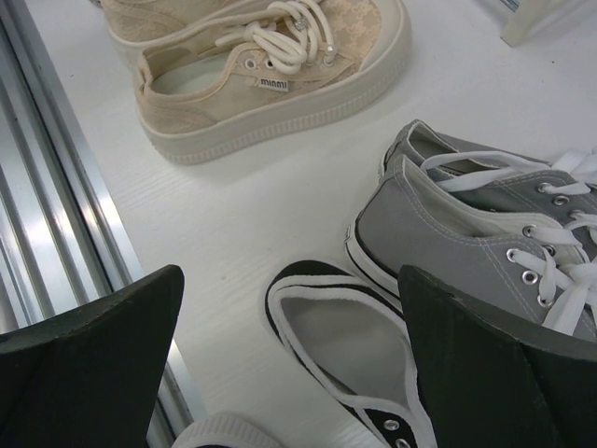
If the black-and-white sneaker at pixel (330, 321) is to end up where the black-and-white shoe at pixel (222, 429) is now, must it go left or right in the camera view?
Left.

Sweeping a sheet leftward across the whole view, which ends up covered last: the black-and-white sneaker at pixel (330, 321) or the black-and-white shoe at pixel (222, 429)?
The black-and-white shoe.

